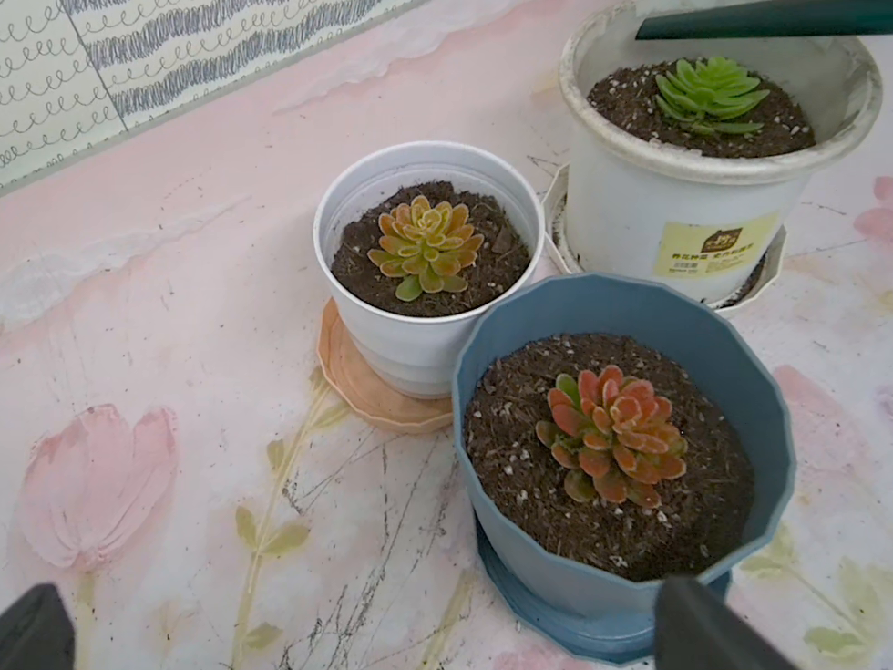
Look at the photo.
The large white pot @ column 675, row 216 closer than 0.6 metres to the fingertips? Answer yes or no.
Yes
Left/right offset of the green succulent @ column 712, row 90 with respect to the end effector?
Compared with the fingertips, the green succulent @ column 712, row 90 sits off to the side by 21.0 centimetres to the right.
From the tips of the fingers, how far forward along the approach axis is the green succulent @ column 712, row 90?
The forward offset of the green succulent @ column 712, row 90 from the gripper's fingertips along the gripper's pointing direction is 31.2 centimetres.
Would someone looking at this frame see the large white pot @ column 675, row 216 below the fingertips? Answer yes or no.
No.
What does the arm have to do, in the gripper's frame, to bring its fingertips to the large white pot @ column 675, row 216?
The TCP reaches the large white pot @ column 675, row 216 after a tool-frame translation of 18.0 centimetres to the right, 4.6 centimetres down and 26.5 centimetres forward.
